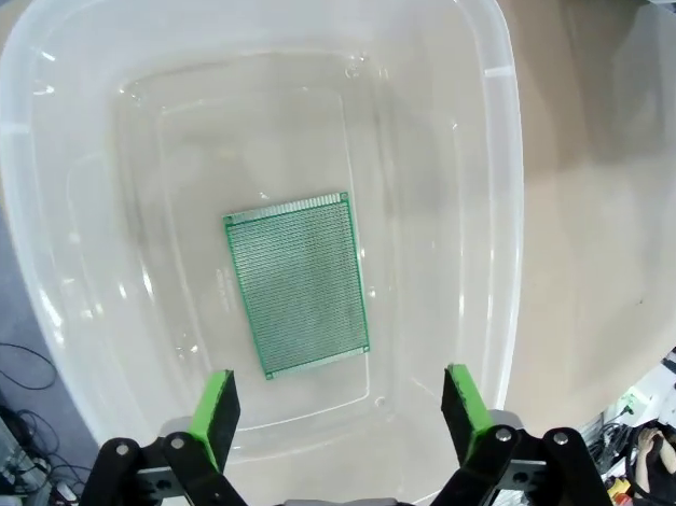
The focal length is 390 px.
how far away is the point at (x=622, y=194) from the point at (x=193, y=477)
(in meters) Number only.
0.453
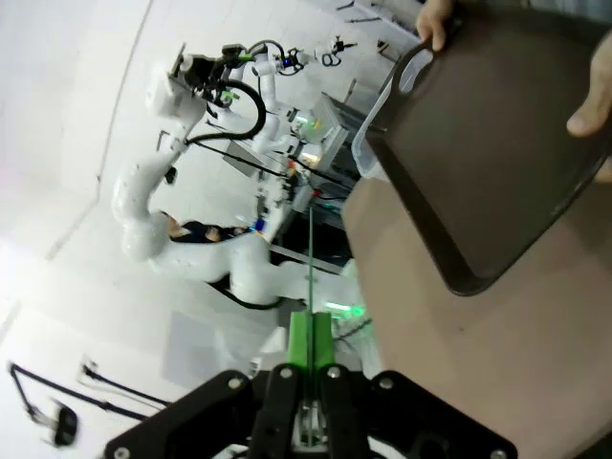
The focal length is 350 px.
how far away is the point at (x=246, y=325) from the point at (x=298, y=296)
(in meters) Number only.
2.195
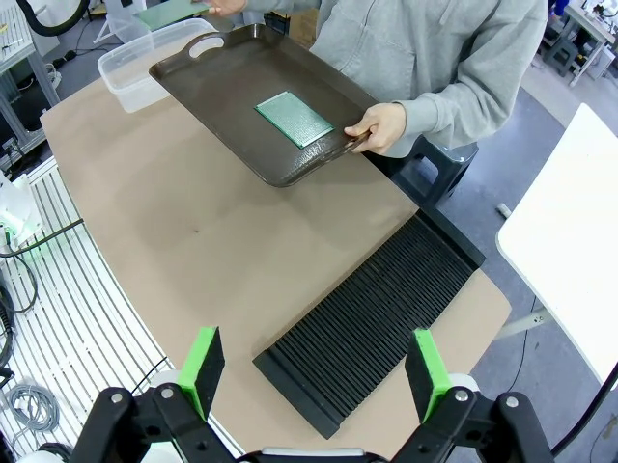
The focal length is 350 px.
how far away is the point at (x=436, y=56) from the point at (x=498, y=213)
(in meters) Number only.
1.524
